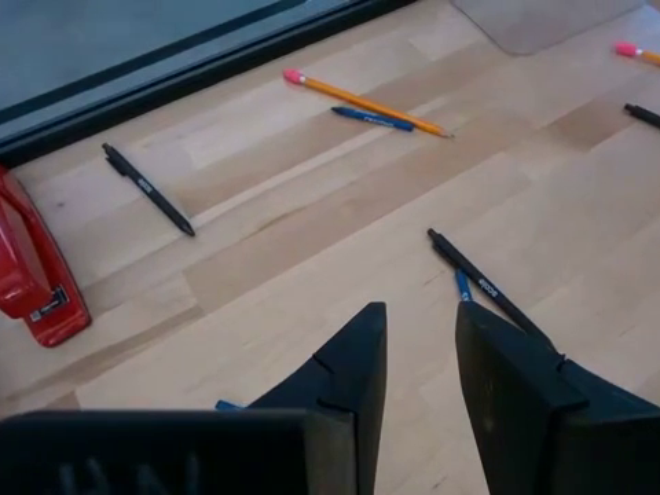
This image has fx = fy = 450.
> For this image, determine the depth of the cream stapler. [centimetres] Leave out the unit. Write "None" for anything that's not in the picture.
None
